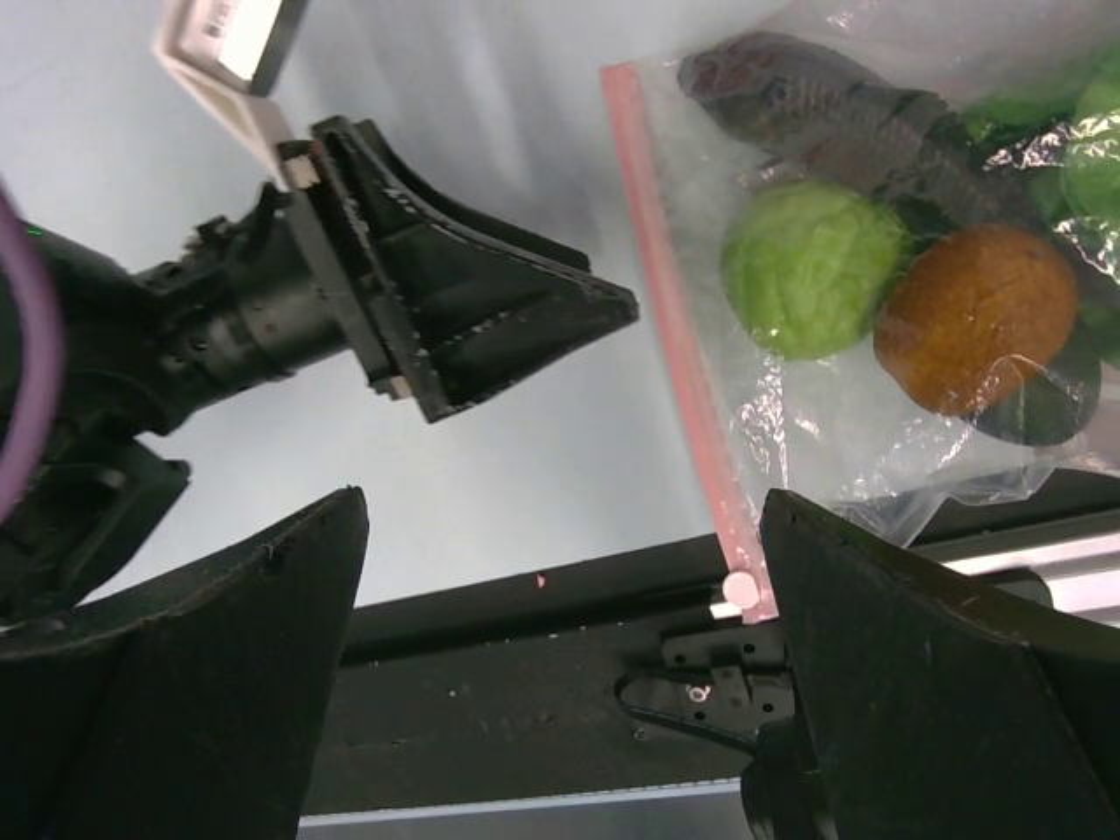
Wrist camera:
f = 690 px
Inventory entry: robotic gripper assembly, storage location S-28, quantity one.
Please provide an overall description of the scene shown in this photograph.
A black robotic gripper is positioned over a pale work surface, beside a clear plastic bag with a reddish strip along one edge. Several objects resembling produce are visible in or beneath the bag, including a light green one and an orange-brown one. Two dark gripper fingers frame the lower part of the view, above a black rail at the edge of the surface.
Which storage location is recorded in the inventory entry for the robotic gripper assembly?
Storage location S-28
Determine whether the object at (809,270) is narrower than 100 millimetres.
Yes.
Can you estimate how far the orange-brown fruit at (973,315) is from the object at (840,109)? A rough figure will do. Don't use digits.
Ninety-six millimetres.
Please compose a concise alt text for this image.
A black robotic gripper points toward a clear plastic bag and several produce-like items on a pale surface.
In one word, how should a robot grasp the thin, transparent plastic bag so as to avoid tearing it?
Gently
